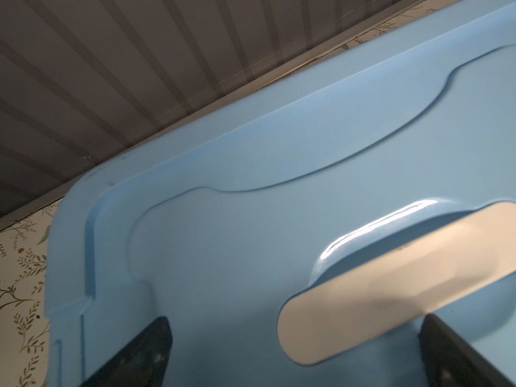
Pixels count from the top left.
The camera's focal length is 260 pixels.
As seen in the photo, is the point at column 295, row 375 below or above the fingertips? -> below
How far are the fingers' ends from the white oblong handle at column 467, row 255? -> 7.5 centimetres
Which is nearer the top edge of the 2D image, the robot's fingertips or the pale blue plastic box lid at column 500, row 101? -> the pale blue plastic box lid at column 500, row 101
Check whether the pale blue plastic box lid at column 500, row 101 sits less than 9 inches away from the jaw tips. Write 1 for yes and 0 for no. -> 1
